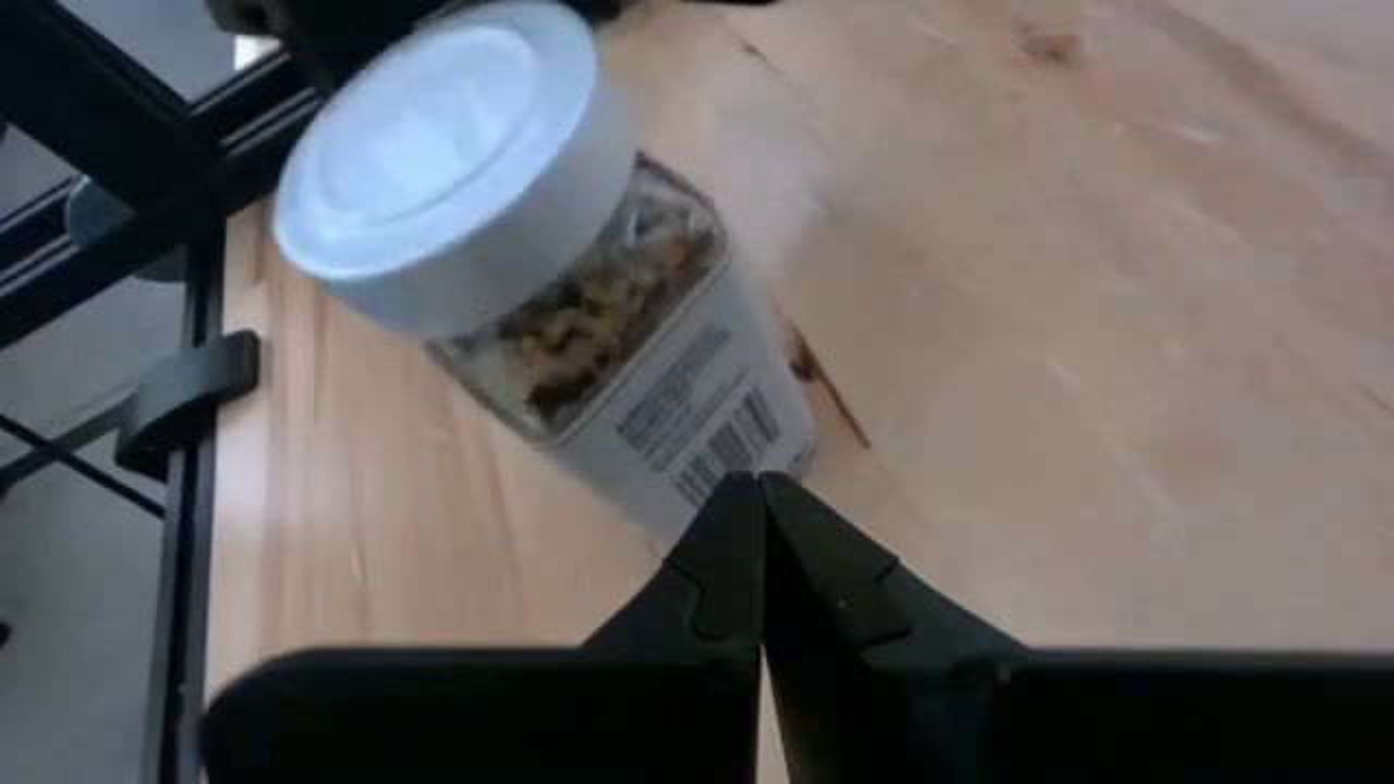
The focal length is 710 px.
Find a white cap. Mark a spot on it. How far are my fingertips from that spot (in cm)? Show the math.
Where the fingertips would meet: pixel (761, 509), depth ~ 10.9 cm
White cap: pixel (462, 162), depth ~ 8.1 cm
Forward = object depth - fingertip depth = 8.1 - 10.9 = -2.8 cm
Right of the fingertips ~ -3.7 cm
Down from the fingertips ~ -4.4 cm
Distance = sqrt(forward**2 + right**2 + down**2) = sqrt((-2.8)**2 + (-3.7)**2 + (-4.4)**2) = 6.4 cm
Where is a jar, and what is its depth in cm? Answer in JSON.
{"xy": [482, 216], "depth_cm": 7.6}
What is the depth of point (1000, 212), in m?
0.18
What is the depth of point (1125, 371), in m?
0.15
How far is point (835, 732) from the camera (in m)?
0.07
